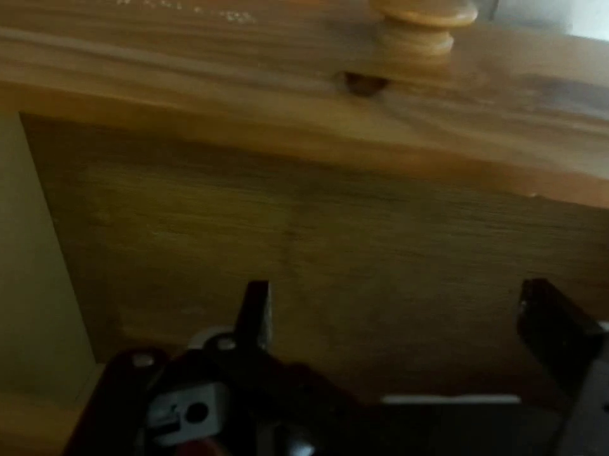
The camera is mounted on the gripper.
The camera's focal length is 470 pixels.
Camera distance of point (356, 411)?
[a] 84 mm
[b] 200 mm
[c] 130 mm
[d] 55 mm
a
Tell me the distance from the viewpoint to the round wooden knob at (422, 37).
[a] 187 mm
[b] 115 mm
a
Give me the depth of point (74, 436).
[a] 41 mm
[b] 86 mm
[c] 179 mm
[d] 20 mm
b
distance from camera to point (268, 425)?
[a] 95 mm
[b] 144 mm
a
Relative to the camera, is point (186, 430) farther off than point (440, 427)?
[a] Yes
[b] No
a
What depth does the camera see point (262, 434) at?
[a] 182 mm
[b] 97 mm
b
